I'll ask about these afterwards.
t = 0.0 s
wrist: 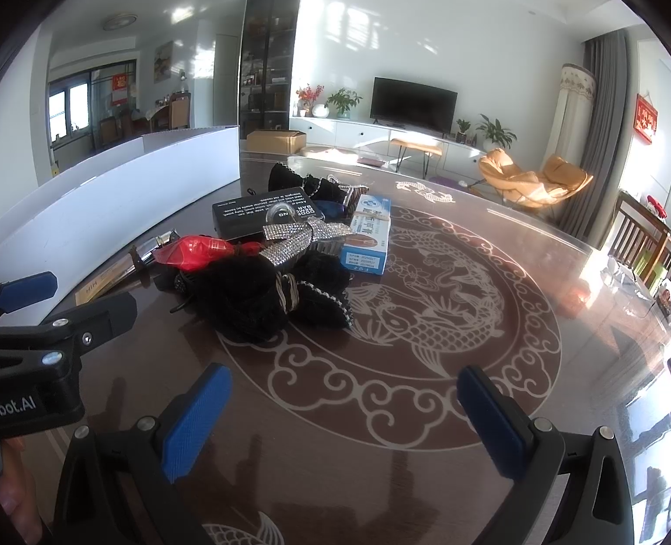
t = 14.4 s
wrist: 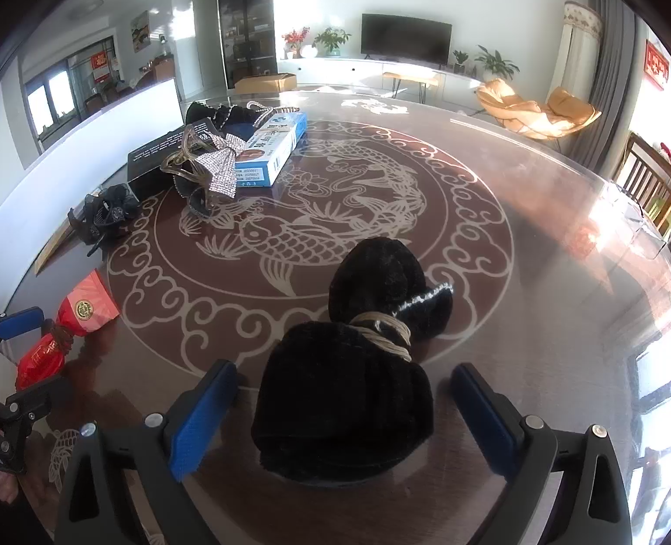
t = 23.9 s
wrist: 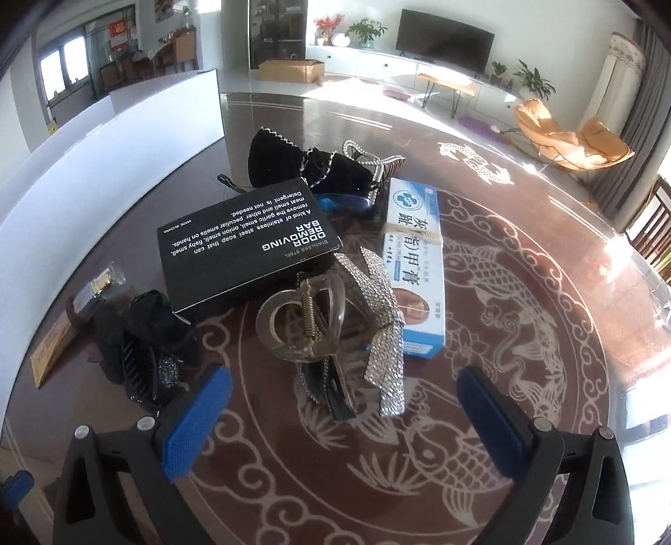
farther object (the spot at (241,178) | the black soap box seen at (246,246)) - the spot at (241,178)
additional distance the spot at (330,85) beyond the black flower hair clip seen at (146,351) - 197.9 cm
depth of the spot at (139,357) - 11.2 cm
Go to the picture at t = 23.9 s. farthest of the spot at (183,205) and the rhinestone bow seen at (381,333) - the spot at (183,205)
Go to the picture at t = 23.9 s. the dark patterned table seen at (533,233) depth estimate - 23.1 cm
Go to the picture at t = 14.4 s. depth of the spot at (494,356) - 11.5 cm
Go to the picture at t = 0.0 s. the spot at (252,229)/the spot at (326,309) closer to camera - the spot at (326,309)
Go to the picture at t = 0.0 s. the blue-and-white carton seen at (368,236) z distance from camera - 25.6 cm
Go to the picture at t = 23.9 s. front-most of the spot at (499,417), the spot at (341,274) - the spot at (499,417)
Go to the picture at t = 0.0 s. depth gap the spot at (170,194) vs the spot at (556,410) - 17.8 cm
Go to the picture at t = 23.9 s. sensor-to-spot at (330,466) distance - 10.9 cm
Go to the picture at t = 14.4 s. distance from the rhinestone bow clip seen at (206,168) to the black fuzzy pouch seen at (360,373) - 16.8 cm
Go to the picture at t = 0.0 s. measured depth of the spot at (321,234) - 20.2 cm
